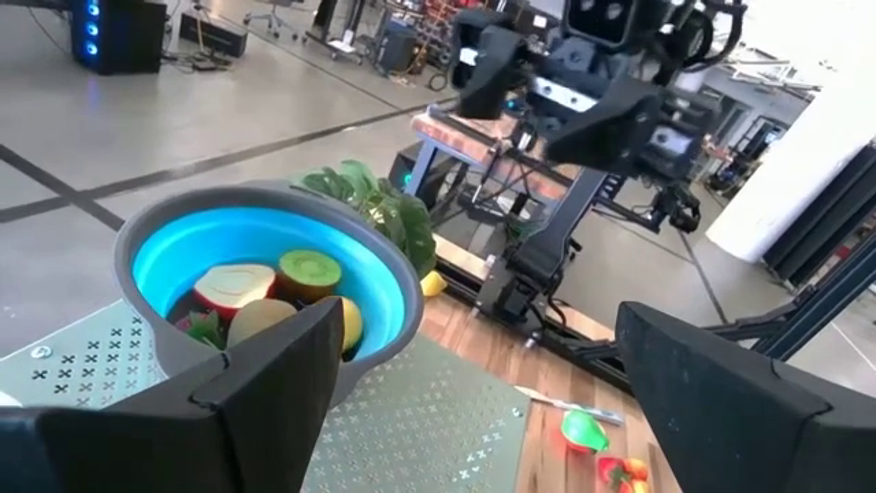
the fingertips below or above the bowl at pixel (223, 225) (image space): Below.
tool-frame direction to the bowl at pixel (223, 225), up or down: Down.
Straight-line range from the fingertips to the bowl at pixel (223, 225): 11.9 inches.
